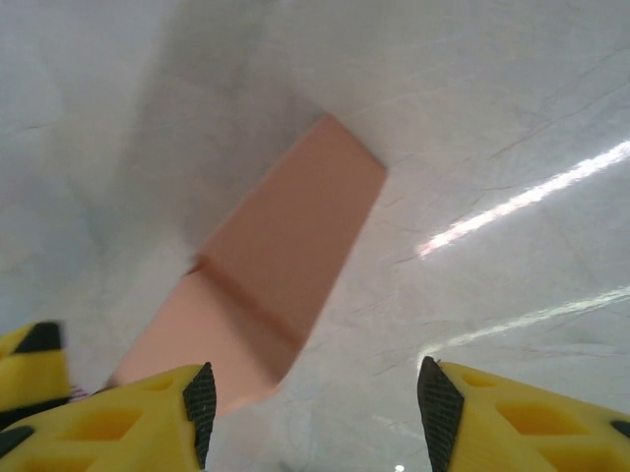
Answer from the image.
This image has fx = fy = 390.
**farther from camera: the spot at (406,111) or the spot at (176,383)?**
The farther one is the spot at (406,111).

**Distance of the spot at (157,175) relative to the spot at (390,149)? I need it in meters.**
Close to 0.145 m.

**How far back from the lens is the spot at (200,138)? I need it in meters.**
About 0.207 m from the camera.

**distance from camera to the spot at (390,149)? I need it in meters.**
Somewhere near 0.173 m.

**Depth to the spot at (157,175), please. I need it in meters.**
0.238 m, roughly.

**distance from camera to the spot at (168,148)? I need it in meters.**
Somewhere near 0.220 m.

**From the camera, how far is the spot at (248,443)? I need it in meters.**
Around 0.504 m.

**How far does the spot at (406,111) sit from the spot at (200,138)? I need it in meters.**
~0.109 m

